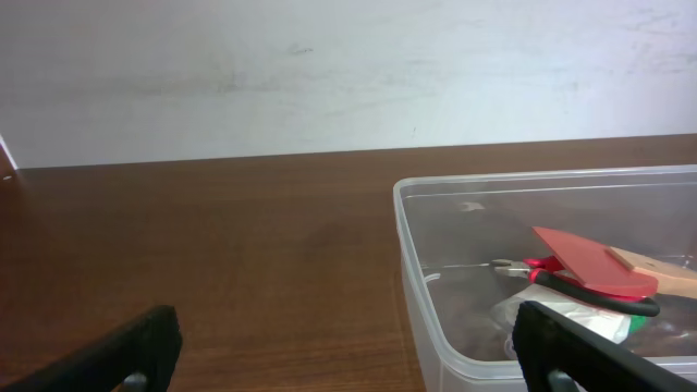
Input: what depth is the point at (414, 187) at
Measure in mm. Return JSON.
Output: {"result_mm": 305}
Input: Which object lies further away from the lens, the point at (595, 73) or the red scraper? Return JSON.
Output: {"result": "point at (595, 73)"}
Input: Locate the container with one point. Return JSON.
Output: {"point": [416, 285]}
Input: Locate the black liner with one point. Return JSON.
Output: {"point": null}
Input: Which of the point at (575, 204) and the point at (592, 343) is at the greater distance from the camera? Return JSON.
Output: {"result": "point at (575, 204)"}
